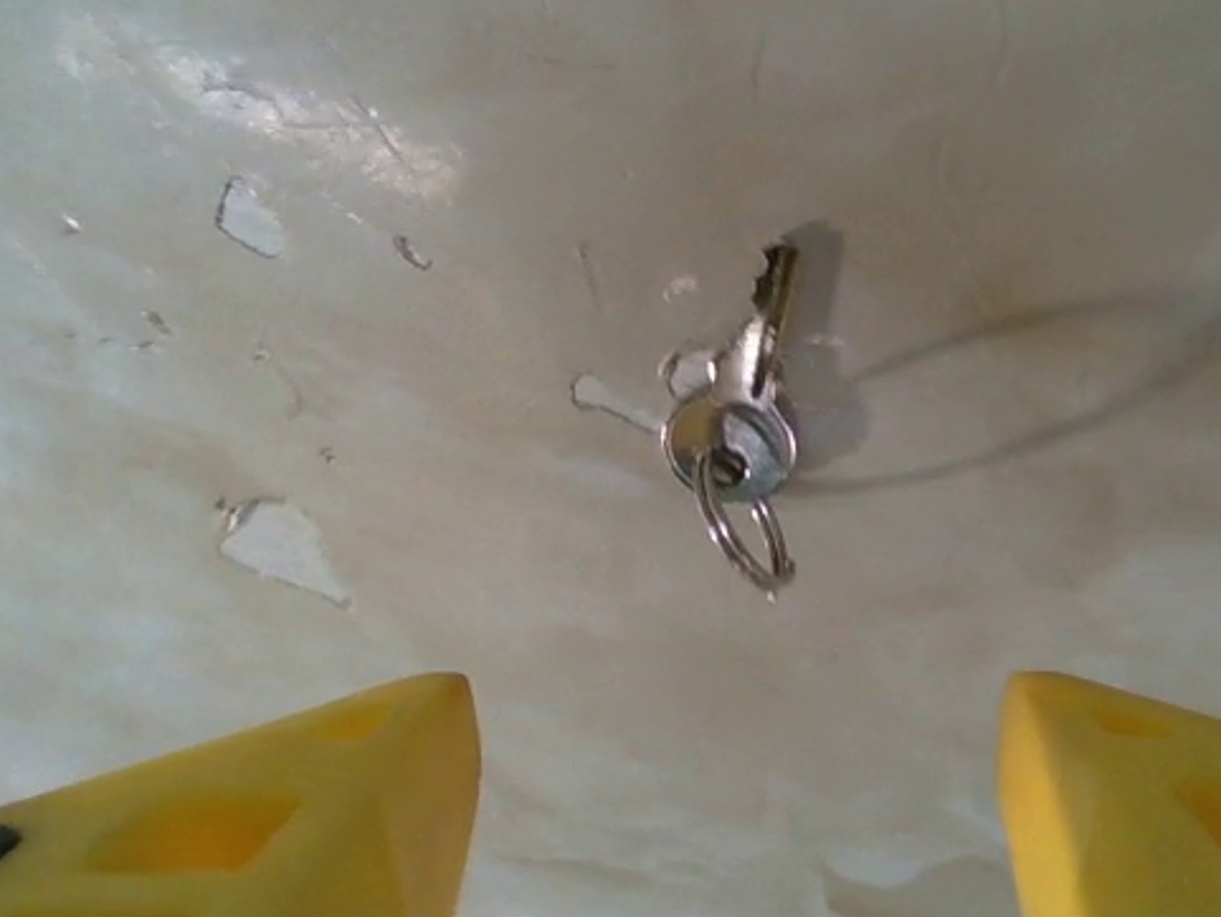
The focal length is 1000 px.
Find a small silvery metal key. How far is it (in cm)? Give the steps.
Position in the image: (728, 436)
Edges: (670, 419), (791, 419)
Size in pixels = 791 - 670 = 121 px
Physical size ≈ 1.3 cm
Depth = focal length * physical size / size in pixels = 1000 * 1.3 / 121 = 10.7 cm
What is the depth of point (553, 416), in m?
0.105
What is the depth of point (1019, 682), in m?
0.088
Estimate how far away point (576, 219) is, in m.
0.094
